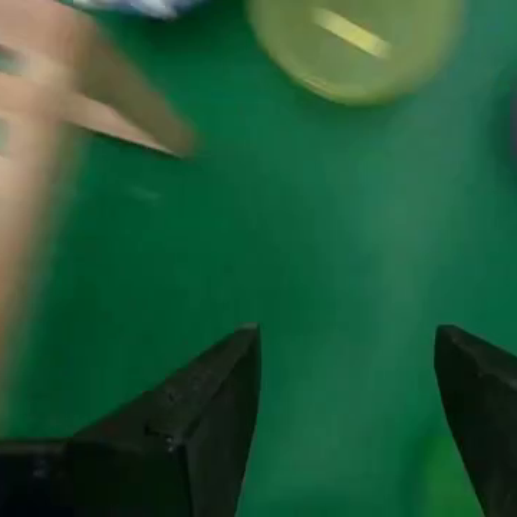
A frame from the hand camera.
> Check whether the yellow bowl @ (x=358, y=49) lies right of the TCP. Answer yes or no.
yes
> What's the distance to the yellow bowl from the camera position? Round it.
About 12in.
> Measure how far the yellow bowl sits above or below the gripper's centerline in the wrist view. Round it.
Should be 3in up.
